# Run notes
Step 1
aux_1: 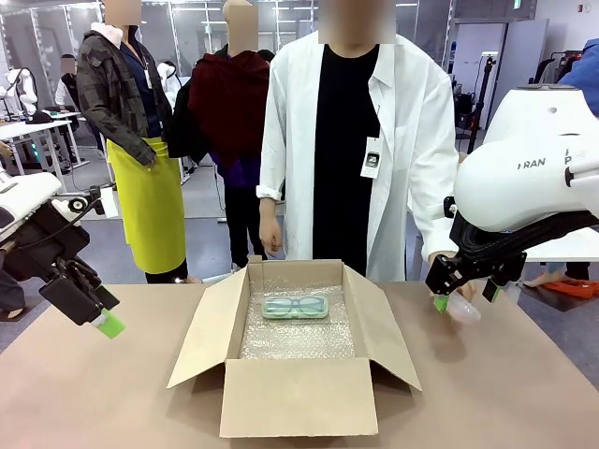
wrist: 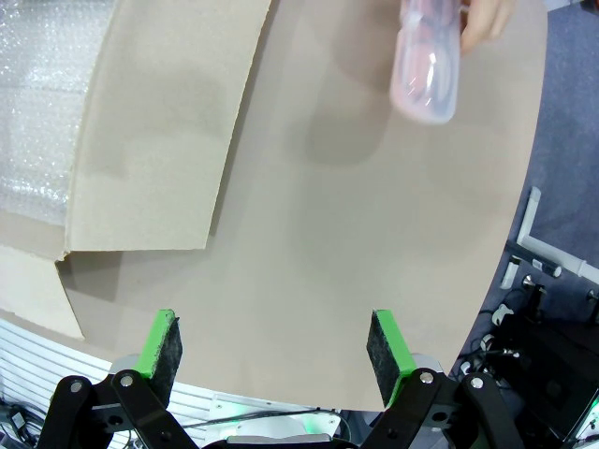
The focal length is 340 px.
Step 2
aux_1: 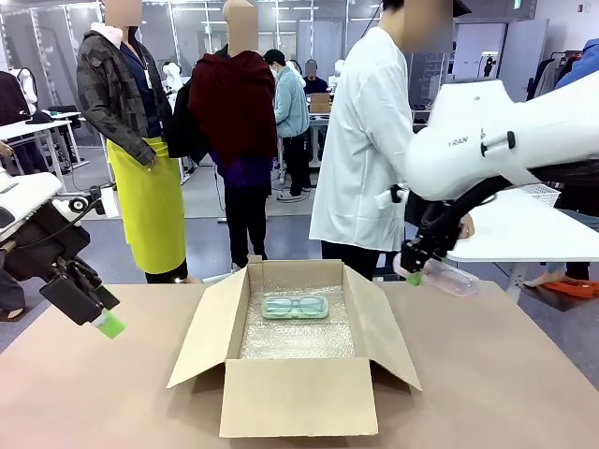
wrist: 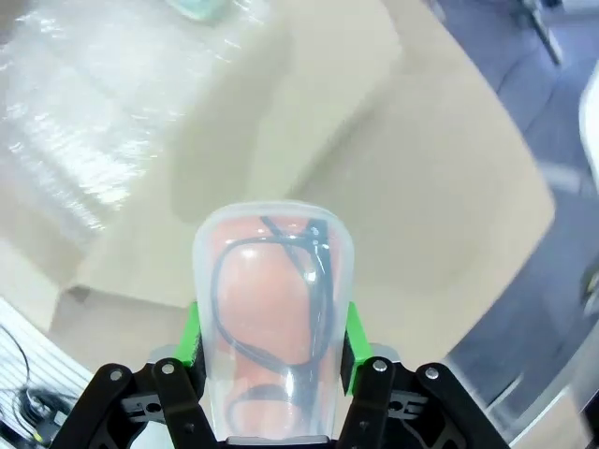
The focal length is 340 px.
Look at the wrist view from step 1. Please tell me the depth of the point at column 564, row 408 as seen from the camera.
Measured from the camera, the point at column 564, row 408 is 0.778 m away.
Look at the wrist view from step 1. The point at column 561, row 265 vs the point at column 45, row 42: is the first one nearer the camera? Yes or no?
no
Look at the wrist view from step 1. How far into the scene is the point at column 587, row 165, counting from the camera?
The camera sees the point at column 587, row 165 at a depth of 1.151 m.
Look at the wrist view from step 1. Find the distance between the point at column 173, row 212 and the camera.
The distance from the camera to the point at column 173, row 212 is 0.273 m.
